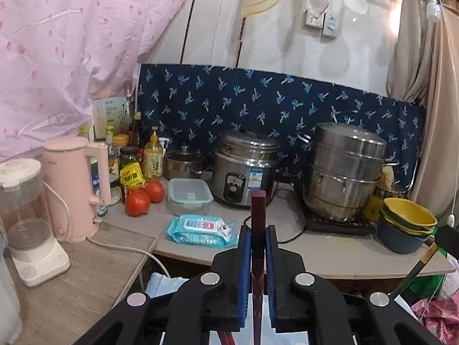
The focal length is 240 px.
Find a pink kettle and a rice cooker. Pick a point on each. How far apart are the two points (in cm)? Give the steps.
Pink kettle: at (75, 185), depth ≈ 43.9 cm
Rice cooker: at (247, 169), depth ≈ 83.4 cm
Offset in the image plane ≈ 38.8 cm
Depth offset = 83.4 − 43.9 = 39.5 cm
Straight-line distance = √(offset in the image plane² + depth offset²) = √(38.8² + 39.5²) = 55.4 cm
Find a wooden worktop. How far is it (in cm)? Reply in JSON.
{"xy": [73, 291], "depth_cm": 32.8}
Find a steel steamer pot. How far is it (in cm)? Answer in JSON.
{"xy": [343, 173], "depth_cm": 75.5}
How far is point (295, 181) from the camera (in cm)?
121.3
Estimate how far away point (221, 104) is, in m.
1.058
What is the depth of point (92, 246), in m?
0.470
